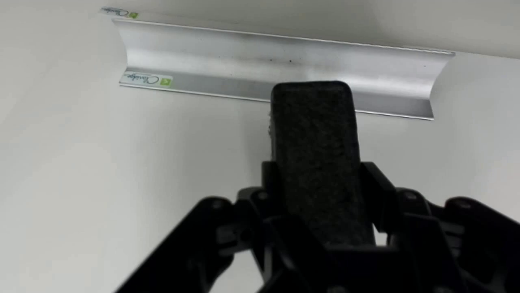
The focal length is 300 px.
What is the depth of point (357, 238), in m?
0.143
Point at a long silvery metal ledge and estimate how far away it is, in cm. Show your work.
Pixel: (219, 61)
Edge pixels: (126, 48), (432, 87)
Span in pixels = √((432 - 126)² + (87 - 48)²) = 308 px
Physical span ≈ 30.2 cm
Distance from the camera = focal length × physical span / span in pixels = 300 × 30.2 / 308 = 29.4 cm
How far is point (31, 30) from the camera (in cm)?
35.3
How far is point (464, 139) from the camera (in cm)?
28.1
